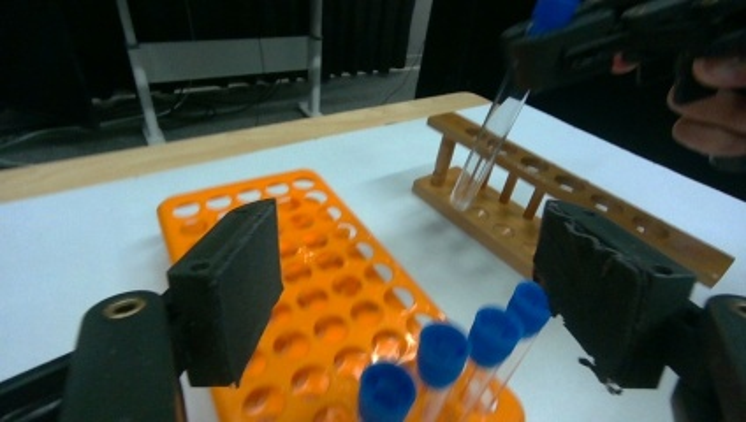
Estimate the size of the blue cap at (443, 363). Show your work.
Actual size ≈ 1.9 cm
Edge pixels: (443, 324), (443, 385)
Apparent size = 385 − 324 = 61 px
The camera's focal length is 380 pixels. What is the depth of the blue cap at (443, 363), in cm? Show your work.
Depth = focal length × actual size ÷ apparent size = 380 × 1.9 ÷ 61 = 11.8 cm
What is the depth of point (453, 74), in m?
1.531
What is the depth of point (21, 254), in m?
0.281
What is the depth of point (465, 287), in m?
0.306
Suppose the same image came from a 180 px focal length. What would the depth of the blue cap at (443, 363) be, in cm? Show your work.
Depth = focal length × actual size ÷ apparent size = 180 × 1.9 ÷ 61 = 5.6 cm
